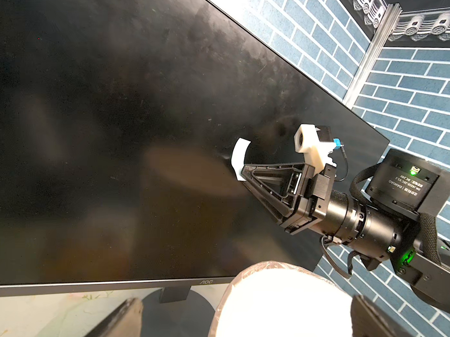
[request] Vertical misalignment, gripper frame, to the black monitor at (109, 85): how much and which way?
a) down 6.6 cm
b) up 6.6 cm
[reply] b
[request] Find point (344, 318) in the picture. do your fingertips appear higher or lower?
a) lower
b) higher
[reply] b
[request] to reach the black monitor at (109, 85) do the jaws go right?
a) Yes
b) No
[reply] b
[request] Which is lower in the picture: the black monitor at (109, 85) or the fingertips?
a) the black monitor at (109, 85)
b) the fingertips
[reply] b
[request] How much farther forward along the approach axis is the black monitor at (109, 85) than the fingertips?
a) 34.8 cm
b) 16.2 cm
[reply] b
